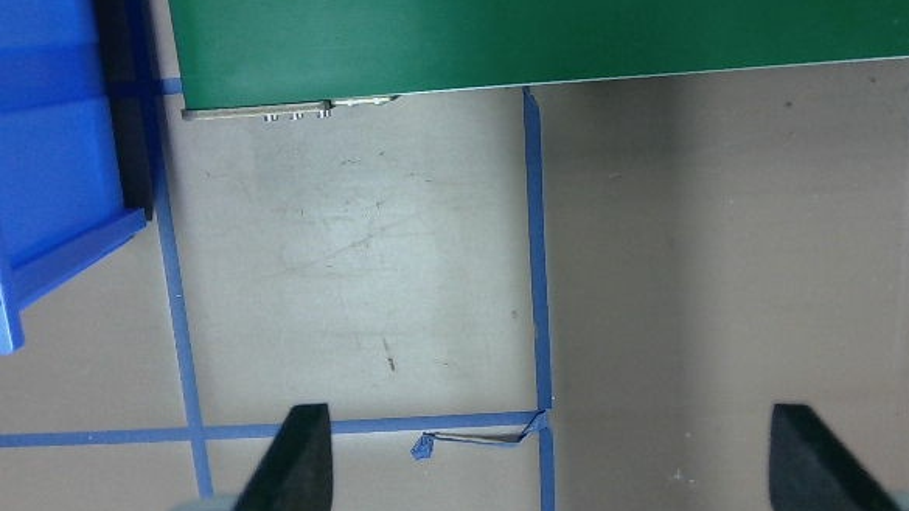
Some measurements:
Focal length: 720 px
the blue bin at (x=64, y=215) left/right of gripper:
left
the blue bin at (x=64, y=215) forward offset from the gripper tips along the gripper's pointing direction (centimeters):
23.5
